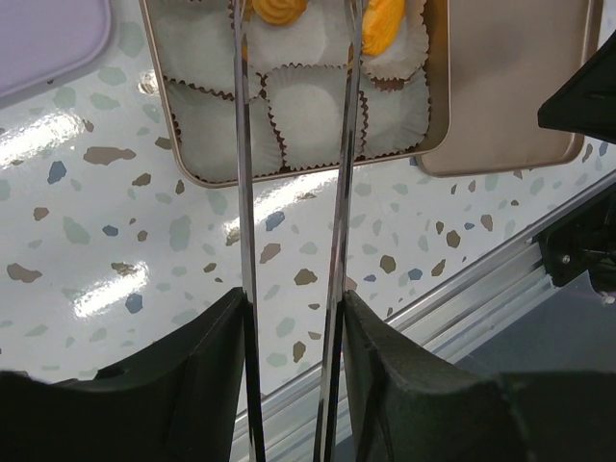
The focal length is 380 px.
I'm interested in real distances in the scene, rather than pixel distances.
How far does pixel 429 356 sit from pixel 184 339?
5.9 centimetres

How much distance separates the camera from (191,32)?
24.6 centimetres

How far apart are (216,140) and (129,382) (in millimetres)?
228

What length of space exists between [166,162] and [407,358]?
23.2 cm

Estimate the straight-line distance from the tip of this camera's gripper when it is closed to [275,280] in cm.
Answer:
16.3

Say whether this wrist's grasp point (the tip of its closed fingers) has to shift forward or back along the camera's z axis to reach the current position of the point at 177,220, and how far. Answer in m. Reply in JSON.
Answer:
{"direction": "forward", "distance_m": 0.125}

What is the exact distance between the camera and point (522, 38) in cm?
32.7

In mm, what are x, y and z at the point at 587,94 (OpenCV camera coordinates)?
(153, -78, 207)

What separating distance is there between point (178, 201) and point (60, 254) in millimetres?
86

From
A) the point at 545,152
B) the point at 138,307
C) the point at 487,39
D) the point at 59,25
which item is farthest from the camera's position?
the point at 545,152

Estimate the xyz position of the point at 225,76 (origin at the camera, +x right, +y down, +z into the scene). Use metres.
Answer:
(-0.062, -0.109, 0.259)

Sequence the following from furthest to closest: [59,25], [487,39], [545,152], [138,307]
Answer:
1. [545,152]
2. [487,39]
3. [138,307]
4. [59,25]

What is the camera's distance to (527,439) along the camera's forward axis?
0.030 m

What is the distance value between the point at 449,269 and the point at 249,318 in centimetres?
27.1

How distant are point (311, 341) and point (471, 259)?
0.176 m

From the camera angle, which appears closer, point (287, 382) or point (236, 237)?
point (236, 237)

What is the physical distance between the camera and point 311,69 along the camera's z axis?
275mm

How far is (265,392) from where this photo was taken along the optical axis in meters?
0.331

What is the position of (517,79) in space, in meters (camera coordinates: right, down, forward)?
(0.183, -0.140, 0.335)

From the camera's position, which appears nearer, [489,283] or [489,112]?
[489,112]

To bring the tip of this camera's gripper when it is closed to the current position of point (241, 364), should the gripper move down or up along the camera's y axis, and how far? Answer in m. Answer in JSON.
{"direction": "down", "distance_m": 0.020}

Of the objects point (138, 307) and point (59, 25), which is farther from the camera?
point (138, 307)

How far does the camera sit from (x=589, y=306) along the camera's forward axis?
1.424 feet

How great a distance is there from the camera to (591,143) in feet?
1.258

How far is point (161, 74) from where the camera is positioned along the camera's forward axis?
20.6cm

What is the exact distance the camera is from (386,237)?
0.332 meters

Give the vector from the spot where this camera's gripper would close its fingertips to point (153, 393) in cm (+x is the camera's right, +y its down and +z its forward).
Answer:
(-1.7, 0.0, -9.0)
